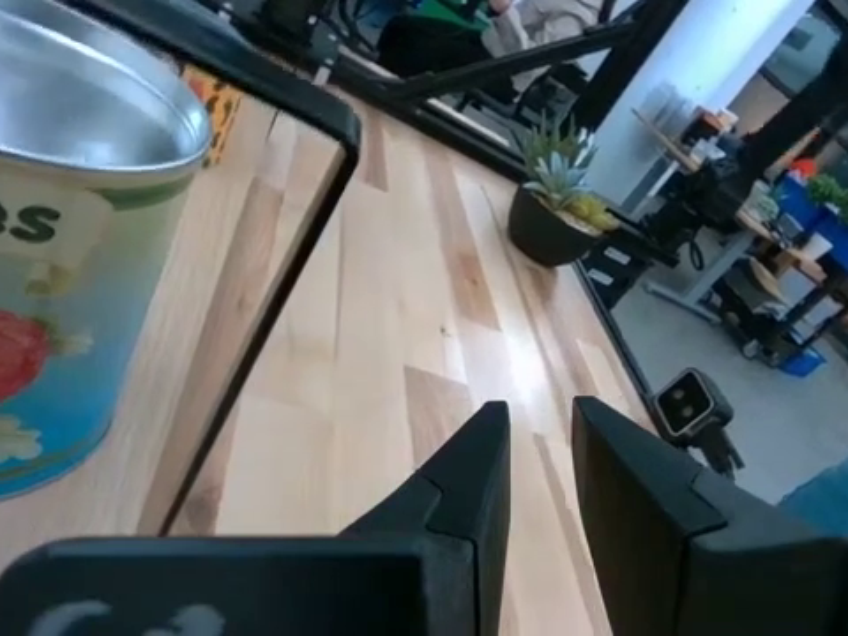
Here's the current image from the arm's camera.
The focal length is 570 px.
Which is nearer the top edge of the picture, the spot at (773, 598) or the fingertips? The fingertips
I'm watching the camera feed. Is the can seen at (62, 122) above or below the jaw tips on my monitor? Above
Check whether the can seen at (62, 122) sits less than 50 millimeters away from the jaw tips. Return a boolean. False
